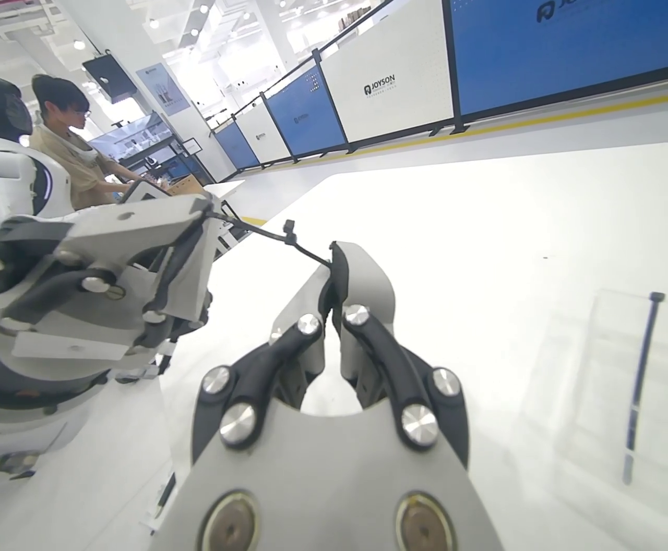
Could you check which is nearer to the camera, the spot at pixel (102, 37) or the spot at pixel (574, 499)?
the spot at pixel (574, 499)

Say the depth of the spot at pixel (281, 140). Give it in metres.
3.52m

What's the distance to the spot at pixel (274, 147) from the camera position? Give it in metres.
3.73m

